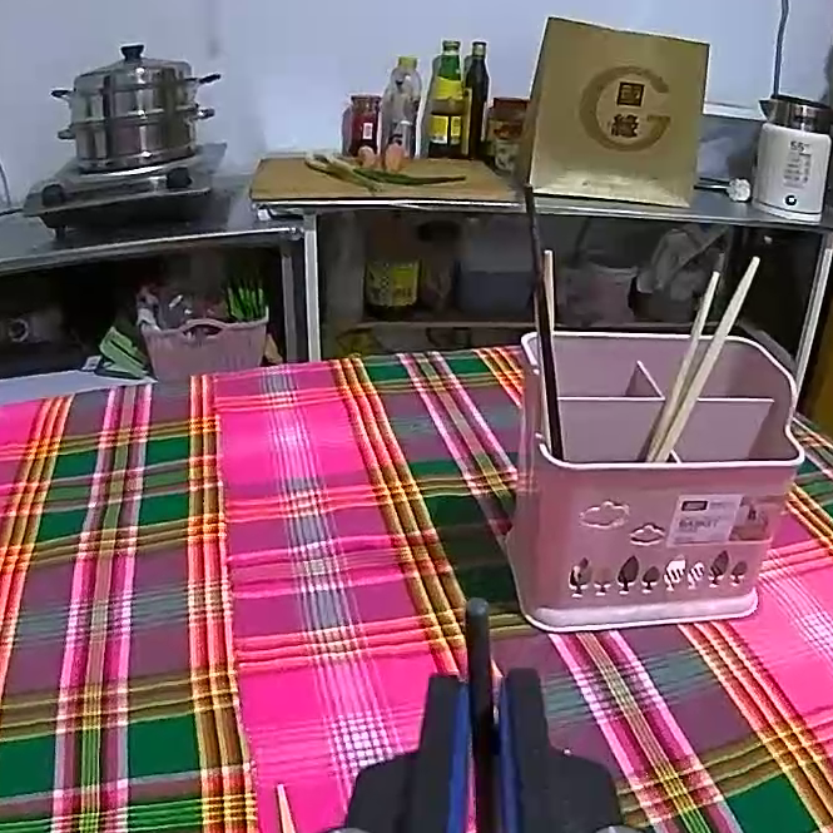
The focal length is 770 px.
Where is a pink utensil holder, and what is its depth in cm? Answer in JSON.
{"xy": [616, 543], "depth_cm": 40.4}
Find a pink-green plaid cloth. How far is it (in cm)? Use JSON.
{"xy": [129, 610], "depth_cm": 41.5}
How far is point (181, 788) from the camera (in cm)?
32.2
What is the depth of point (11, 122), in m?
1.29
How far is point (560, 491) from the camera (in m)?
0.38
